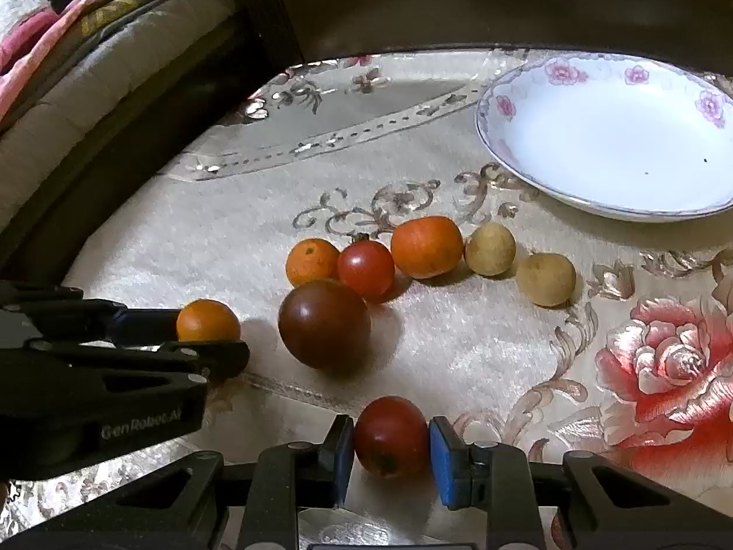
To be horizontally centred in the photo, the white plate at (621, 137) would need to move left.
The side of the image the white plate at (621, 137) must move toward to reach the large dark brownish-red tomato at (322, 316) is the left.
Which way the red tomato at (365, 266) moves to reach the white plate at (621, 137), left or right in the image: right.
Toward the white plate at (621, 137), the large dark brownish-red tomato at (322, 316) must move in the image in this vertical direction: up.
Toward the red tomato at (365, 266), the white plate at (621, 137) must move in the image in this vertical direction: down.
